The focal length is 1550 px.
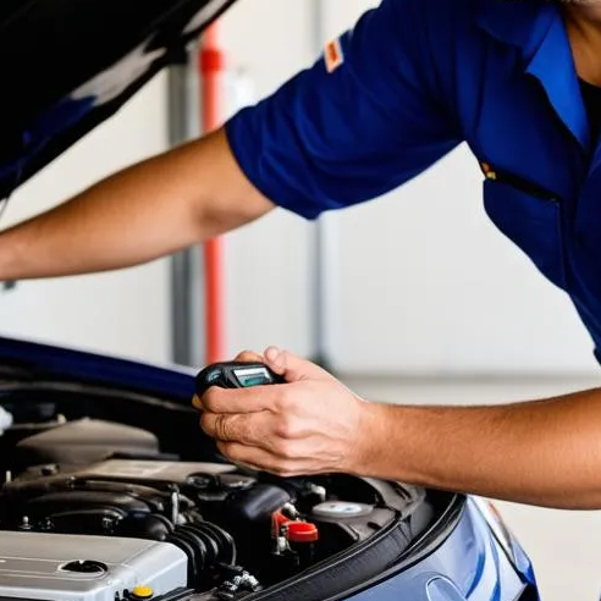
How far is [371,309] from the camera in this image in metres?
6.62

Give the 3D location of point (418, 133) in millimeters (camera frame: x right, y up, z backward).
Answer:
(152, 214, -1986)

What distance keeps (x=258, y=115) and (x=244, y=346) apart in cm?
443

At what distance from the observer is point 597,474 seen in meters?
1.47

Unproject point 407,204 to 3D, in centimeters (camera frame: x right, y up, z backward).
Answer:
(45, 40, -652)

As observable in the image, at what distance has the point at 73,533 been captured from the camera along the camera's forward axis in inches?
65.0

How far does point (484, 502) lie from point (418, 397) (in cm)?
437

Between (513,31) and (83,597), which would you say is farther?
(513,31)

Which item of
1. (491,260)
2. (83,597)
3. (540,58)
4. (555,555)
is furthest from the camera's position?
(491,260)

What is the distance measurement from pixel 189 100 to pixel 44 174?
1092 mm

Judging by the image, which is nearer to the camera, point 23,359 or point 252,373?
point 252,373

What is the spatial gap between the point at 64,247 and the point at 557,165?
26.8 inches

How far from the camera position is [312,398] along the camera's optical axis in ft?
4.93

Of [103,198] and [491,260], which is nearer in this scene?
[103,198]

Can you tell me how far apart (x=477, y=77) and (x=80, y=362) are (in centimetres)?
80

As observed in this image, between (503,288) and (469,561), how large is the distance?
15.9 ft

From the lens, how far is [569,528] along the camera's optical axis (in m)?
4.26

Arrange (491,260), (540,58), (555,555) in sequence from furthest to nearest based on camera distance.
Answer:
(491,260)
(555,555)
(540,58)

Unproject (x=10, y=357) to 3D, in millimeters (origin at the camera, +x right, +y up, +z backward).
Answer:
(-431, -84, -2318)

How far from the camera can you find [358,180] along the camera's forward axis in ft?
6.67

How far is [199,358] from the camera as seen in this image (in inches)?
213

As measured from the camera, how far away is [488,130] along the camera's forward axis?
1.79 m

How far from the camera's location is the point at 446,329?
6.57 metres
